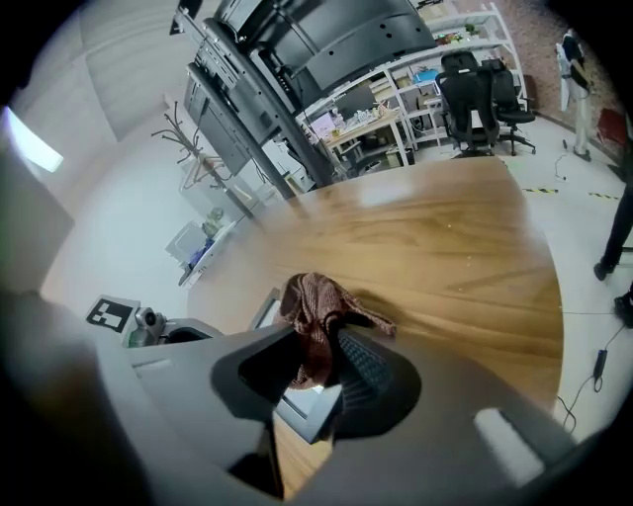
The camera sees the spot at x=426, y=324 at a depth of 0.097m.
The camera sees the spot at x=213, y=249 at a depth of 0.935m.
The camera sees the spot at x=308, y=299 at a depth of 0.103m.
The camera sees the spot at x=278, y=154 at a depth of 2.122m.
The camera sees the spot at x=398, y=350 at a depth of 0.064m.
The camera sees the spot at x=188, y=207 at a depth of 1.525m.
